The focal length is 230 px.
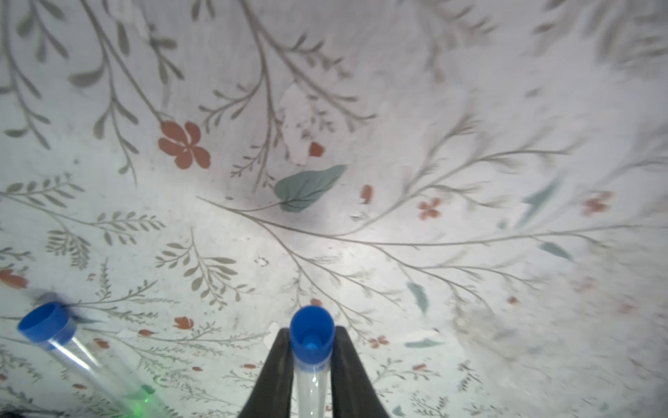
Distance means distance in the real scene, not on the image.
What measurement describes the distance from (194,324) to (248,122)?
12.0cm

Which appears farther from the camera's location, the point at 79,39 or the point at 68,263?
the point at 68,263

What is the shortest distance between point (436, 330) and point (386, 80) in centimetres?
15.9

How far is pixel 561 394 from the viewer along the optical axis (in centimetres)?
23.5

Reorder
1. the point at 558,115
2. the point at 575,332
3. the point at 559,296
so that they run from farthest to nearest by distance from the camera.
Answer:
the point at 575,332, the point at 559,296, the point at 558,115

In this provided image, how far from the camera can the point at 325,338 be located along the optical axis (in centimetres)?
8.2

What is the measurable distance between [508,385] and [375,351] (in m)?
0.153

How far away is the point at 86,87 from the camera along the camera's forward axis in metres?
0.077

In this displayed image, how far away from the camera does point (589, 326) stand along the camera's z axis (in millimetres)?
174

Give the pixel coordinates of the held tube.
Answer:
(310, 387)

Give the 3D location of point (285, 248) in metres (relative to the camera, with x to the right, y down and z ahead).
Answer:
(-0.014, 0.019, 0.117)

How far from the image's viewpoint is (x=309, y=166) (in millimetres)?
97

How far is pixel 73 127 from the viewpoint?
0.272ft

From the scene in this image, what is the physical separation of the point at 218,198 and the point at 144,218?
0.034 metres

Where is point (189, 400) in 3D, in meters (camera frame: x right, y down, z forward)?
(-0.100, 0.145, 0.188)

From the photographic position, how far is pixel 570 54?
83mm

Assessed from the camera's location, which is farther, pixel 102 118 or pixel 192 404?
pixel 192 404

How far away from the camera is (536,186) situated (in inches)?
4.30
